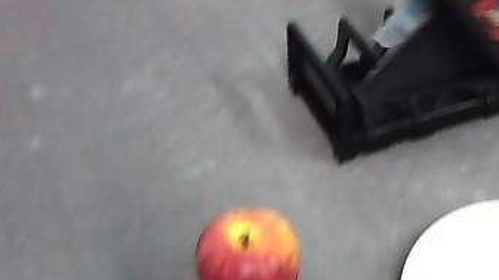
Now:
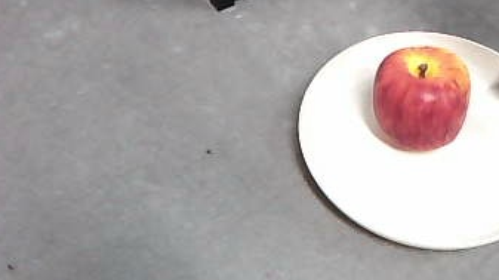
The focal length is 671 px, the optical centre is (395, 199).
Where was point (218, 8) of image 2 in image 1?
[339, 162]
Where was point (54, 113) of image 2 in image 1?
[179, 246]
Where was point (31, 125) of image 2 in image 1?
[158, 255]
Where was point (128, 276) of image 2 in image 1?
out of view
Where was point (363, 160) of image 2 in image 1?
out of view
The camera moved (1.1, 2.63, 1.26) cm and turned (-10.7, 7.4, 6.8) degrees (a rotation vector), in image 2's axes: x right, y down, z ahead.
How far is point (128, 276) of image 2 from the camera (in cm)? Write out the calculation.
In image 1: out of view, so can't triangulate
Depth by eye ≈ 43.1 cm
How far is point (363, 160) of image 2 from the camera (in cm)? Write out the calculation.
In image 1: out of view, so can't triangulate
Depth by eye ≈ 49.2 cm
